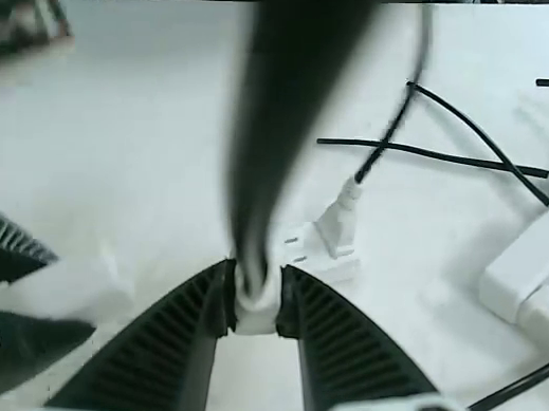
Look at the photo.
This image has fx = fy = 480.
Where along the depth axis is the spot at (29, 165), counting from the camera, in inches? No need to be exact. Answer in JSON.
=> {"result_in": 14}
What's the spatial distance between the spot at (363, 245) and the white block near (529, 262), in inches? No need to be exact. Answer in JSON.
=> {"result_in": 3}
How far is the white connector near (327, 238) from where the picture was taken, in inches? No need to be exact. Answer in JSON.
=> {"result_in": 10}
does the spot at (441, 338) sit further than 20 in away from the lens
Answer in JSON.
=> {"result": false}
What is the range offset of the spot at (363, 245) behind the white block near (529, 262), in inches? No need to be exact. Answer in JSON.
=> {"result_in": 2}
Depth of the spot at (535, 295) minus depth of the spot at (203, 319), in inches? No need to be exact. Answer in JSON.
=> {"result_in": 4}
